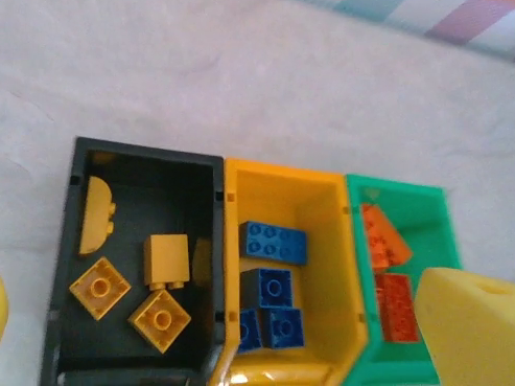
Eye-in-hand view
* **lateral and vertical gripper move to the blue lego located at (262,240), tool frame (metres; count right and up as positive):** (0.052, -0.186)
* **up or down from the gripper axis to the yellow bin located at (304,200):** down
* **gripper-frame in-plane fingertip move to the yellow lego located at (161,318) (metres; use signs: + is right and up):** (-0.036, -0.194)
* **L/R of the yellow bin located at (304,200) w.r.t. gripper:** right
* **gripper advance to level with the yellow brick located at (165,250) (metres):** 0.197
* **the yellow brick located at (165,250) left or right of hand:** left
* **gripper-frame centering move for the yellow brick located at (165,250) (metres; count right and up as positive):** (-0.035, -0.162)
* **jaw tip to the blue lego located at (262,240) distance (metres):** 0.307
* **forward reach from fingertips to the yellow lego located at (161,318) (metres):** 0.156
